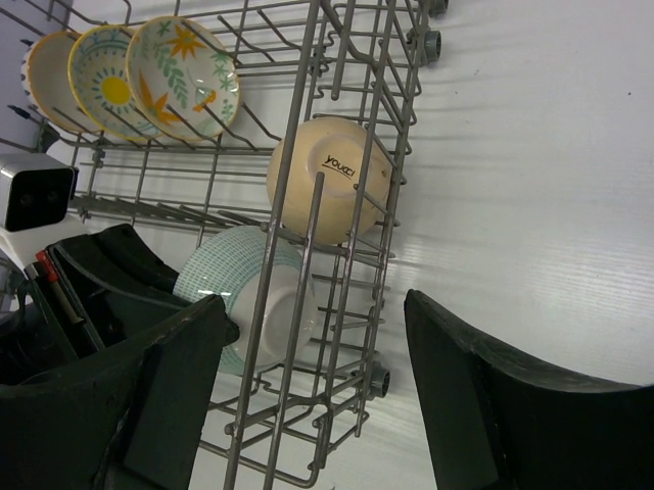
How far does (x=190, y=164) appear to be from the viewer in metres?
0.490

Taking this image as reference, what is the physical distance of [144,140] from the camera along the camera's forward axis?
505 millimetres

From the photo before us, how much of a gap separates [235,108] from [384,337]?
297 millimetres

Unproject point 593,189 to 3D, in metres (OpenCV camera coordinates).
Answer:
(0.225, -0.050, 0.340)

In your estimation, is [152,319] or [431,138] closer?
[152,319]

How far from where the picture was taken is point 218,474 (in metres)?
0.440

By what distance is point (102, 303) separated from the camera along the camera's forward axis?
0.247 metres

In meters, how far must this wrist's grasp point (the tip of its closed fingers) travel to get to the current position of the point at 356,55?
0.162

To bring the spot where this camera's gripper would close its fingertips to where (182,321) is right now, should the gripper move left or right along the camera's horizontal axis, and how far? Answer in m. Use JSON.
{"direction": "left", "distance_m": 0.035}

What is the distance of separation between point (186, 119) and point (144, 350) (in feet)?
1.368

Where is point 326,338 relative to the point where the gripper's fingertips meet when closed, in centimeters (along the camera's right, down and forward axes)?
(0.3, 6.8, 24.1)

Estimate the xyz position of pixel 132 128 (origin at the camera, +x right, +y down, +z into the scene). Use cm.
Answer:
(-22.0, -13.4, 44.7)

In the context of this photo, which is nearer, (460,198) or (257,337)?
(257,337)

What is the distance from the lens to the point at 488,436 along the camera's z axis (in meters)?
0.072

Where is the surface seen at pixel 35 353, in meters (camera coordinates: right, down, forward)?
(-0.196, 0.071, 0.266)

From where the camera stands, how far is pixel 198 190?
0.485 m

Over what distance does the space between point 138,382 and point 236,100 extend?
42.4 cm

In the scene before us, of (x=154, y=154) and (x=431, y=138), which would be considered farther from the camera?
(x=154, y=154)

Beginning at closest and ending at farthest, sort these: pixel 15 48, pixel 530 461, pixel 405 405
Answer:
pixel 530 461 → pixel 405 405 → pixel 15 48

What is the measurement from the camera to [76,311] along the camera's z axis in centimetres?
24.3

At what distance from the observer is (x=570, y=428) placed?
0.163 feet

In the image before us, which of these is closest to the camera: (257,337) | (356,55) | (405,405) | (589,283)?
(257,337)

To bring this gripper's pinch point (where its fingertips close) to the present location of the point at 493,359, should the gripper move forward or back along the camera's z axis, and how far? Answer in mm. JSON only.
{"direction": "back", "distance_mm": 67}

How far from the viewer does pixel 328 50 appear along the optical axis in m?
0.430

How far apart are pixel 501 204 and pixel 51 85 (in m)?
0.495

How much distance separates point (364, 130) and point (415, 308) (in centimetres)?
21.0

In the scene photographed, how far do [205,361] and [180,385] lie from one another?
0.78 inches
